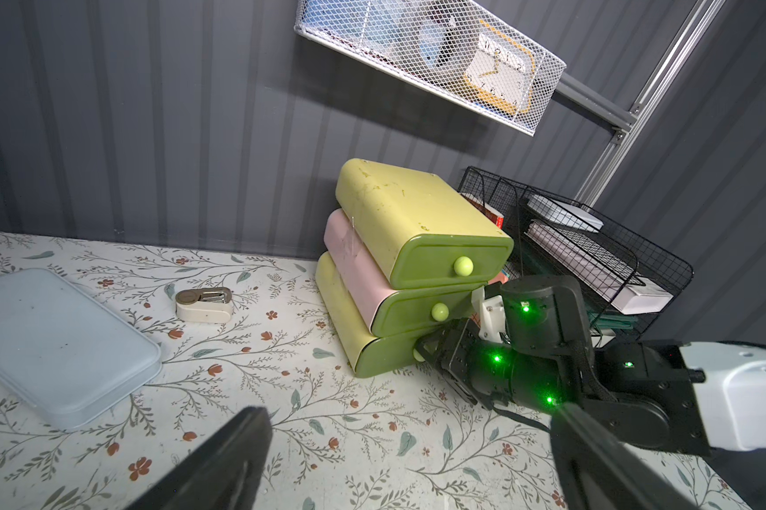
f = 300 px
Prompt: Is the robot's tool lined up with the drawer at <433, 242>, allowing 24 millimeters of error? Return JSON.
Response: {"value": false}

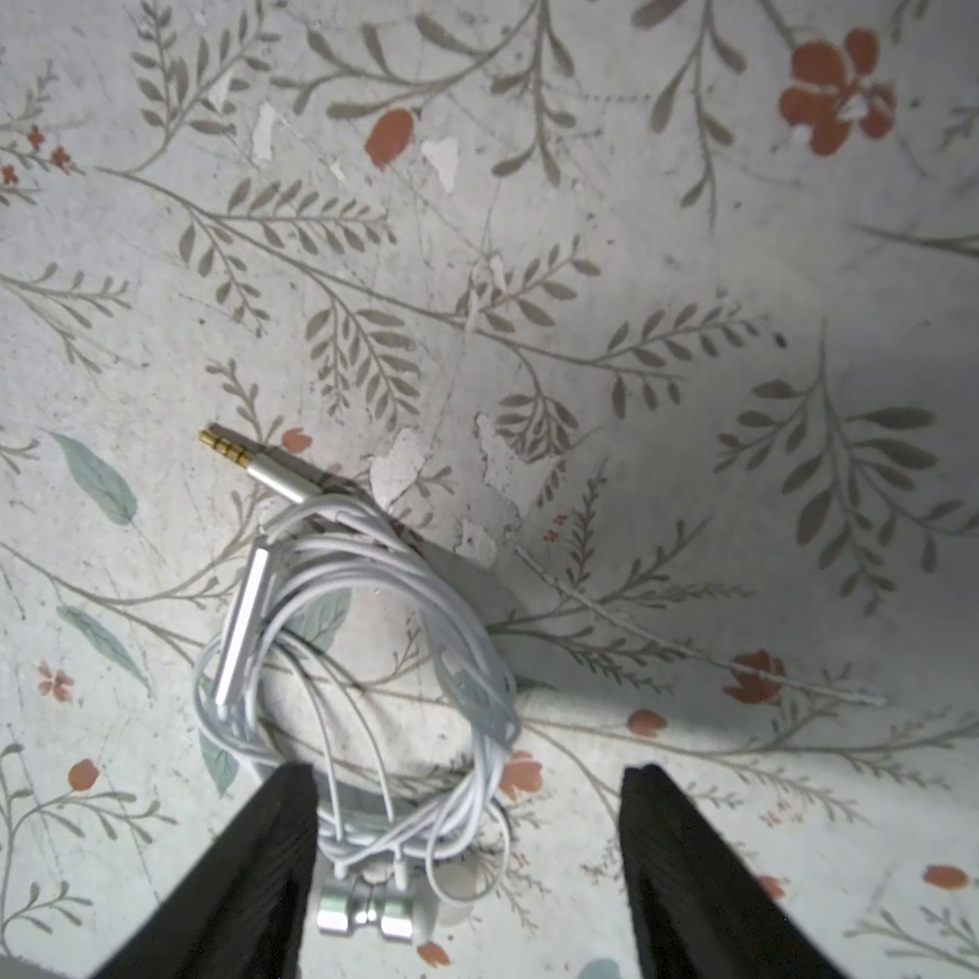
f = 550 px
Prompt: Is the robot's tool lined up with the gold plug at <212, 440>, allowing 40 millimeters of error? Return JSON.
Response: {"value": false}

